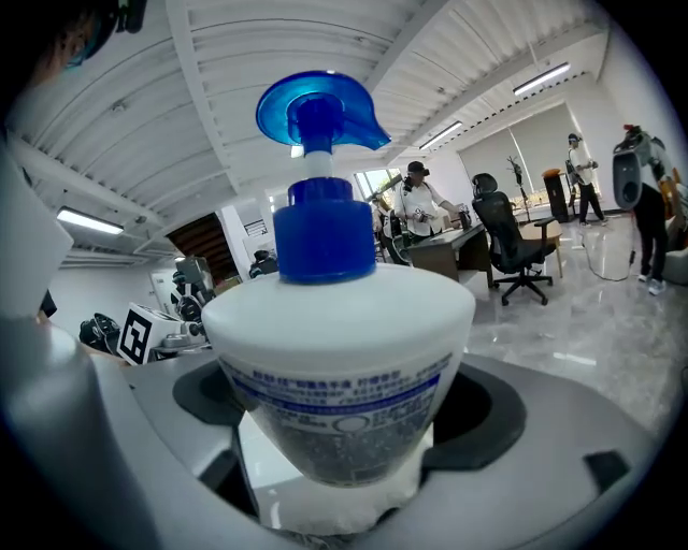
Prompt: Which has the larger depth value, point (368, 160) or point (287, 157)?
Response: point (368, 160)

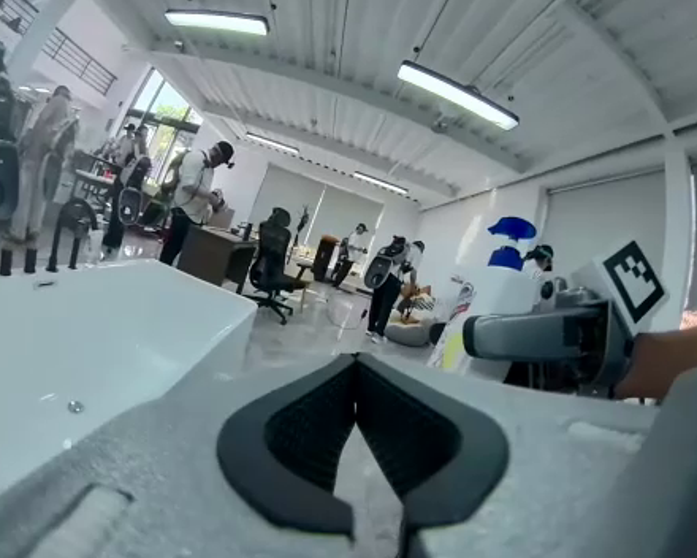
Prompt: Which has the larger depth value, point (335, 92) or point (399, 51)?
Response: point (335, 92)

